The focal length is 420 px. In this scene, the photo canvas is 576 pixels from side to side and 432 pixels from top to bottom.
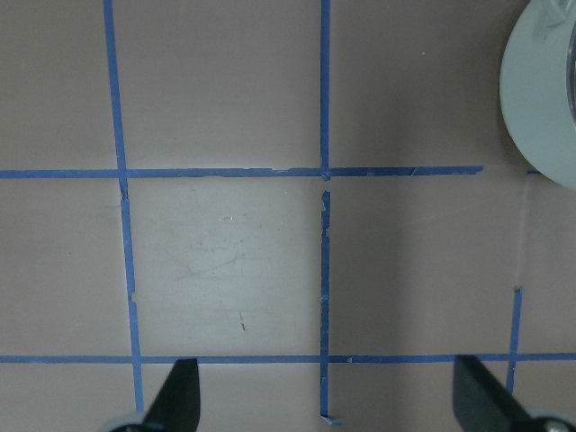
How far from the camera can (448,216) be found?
50.2cm

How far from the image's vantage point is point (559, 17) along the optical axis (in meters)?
0.347

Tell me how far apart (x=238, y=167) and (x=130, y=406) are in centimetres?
35.1

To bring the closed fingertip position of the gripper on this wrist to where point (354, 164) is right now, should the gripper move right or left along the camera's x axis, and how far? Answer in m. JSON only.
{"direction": "right", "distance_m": 0.062}

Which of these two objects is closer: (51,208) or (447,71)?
(447,71)

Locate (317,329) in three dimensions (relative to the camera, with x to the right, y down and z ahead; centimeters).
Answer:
(3.2, 14.6, 53.0)

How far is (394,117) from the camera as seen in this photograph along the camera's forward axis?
481 mm

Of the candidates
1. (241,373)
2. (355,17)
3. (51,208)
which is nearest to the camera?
(355,17)

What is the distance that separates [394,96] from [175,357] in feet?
1.390

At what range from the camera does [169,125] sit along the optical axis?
1.592ft

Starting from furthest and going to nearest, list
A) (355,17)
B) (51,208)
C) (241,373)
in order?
(241,373) > (51,208) > (355,17)

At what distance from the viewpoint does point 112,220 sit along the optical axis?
19.96 inches

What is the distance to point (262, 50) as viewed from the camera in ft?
1.537

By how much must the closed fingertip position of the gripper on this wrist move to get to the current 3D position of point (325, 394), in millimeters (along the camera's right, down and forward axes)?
(32, 178, 387)

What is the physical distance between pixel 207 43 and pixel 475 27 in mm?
300

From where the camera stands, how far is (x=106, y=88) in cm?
47.8

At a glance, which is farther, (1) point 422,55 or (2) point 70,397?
(2) point 70,397

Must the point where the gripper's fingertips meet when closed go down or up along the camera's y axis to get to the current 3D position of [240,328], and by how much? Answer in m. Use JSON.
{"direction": "down", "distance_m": 0.086}

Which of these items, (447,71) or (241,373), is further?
(241,373)

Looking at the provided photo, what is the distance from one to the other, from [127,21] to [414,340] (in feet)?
1.683

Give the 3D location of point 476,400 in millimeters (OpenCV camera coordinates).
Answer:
(56, 56, 126)

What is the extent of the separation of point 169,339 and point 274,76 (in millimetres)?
353

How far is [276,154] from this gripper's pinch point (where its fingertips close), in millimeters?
356

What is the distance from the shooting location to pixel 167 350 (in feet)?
1.766

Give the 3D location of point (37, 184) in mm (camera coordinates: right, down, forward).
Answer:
(-306, -37, 499)

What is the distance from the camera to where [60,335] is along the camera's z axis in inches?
21.08

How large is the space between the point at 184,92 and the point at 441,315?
41.4cm
